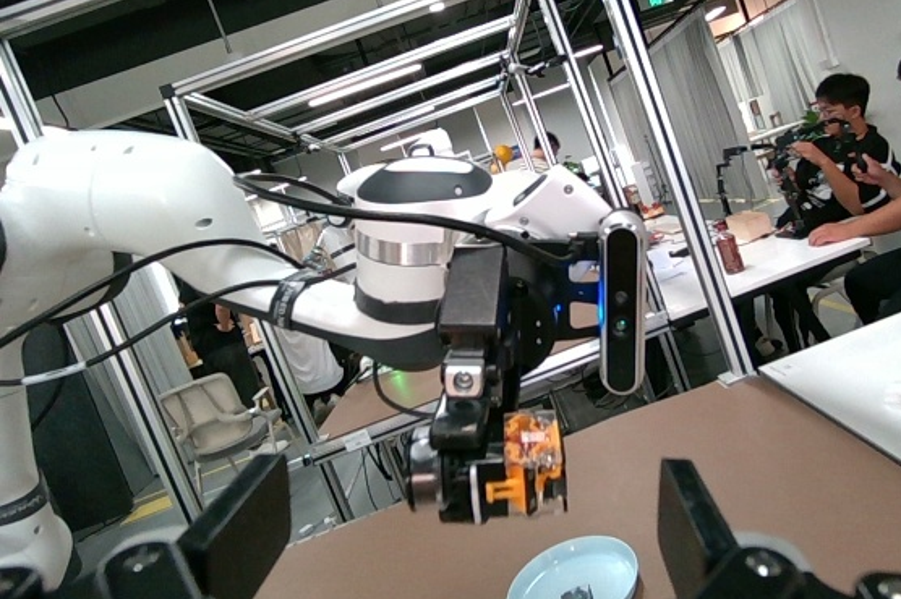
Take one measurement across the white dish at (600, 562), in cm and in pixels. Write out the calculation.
Real size ~ 17.3 cm
Opposite edges: (512, 582), (636, 582)
Size in pixels = 636 - 512 = 124 px
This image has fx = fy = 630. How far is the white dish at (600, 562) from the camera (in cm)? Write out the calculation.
Distance = focal length * real size / size in pixels = 630 * 17.3 / 124 = 87.9 cm
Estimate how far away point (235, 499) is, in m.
0.127
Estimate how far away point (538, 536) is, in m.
1.002
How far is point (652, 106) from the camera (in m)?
1.282
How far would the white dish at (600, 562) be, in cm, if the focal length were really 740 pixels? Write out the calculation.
Distance = focal length * real size / size in pixels = 740 * 17.3 / 124 = 103.2 cm
